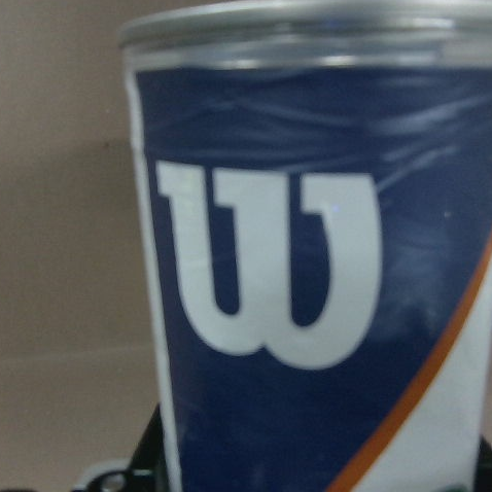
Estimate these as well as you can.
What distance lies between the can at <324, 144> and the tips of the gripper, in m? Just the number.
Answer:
0.096
